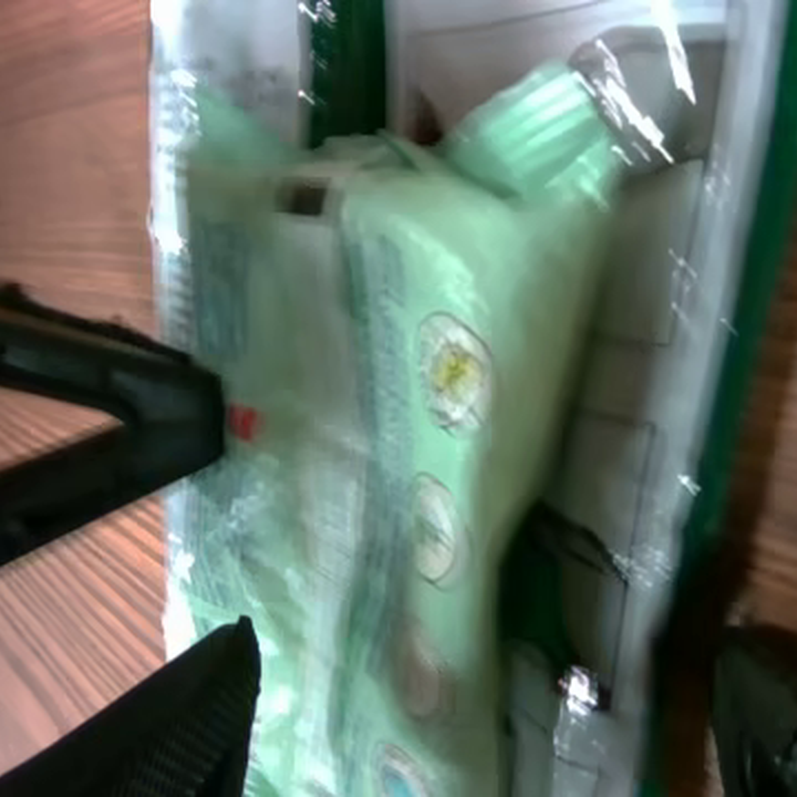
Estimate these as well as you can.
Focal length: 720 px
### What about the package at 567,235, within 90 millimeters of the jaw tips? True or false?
true

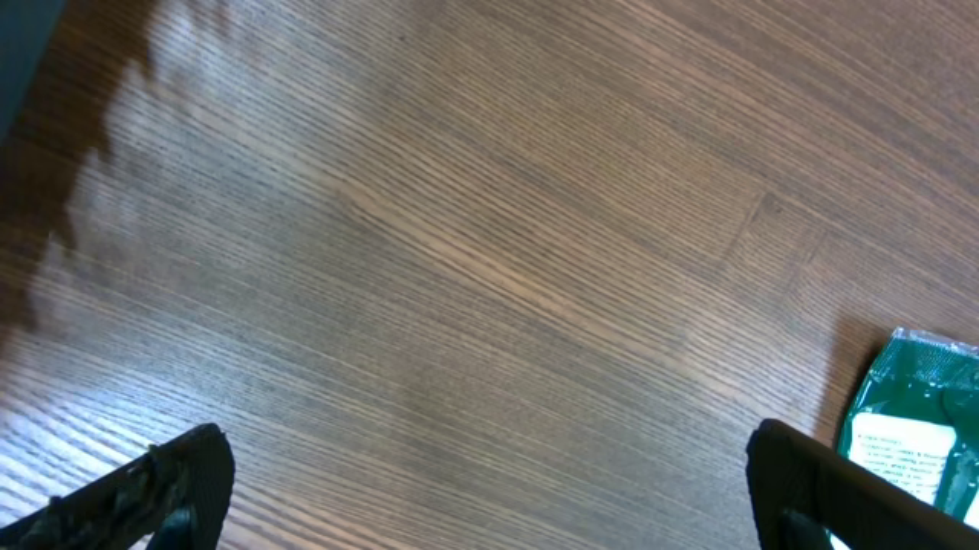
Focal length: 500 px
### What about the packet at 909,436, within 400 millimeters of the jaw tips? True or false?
true

